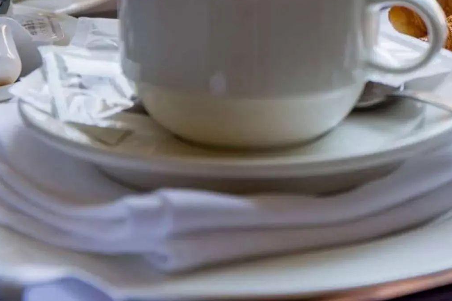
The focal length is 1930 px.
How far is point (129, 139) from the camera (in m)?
0.655
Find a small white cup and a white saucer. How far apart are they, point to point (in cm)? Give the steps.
Small white cup: at (257, 27), depth ≈ 63.8 cm
White saucer: at (266, 169), depth ≈ 63.6 cm
Difference in the image plane ≈ 4.7 cm
Depth difference = 63.8 − 63.6 = 0.2 cm
Distance = √(difference in the image plane² + depth difference²) = √(4.7² + 0.2²) = 4.7 cm
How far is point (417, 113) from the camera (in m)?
0.684
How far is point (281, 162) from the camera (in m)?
0.639
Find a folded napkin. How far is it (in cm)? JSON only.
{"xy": [201, 218], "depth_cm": 61.4}
